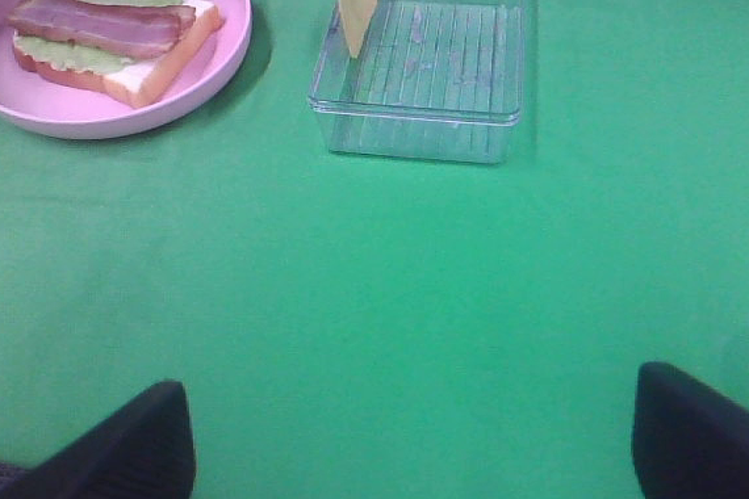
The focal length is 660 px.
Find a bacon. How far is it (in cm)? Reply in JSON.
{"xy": [138, 33], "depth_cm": 47.4}
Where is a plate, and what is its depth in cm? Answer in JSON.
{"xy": [37, 105], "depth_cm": 46.8}
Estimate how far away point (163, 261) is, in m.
0.399
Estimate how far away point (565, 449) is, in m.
0.330
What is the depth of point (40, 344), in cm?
36.9
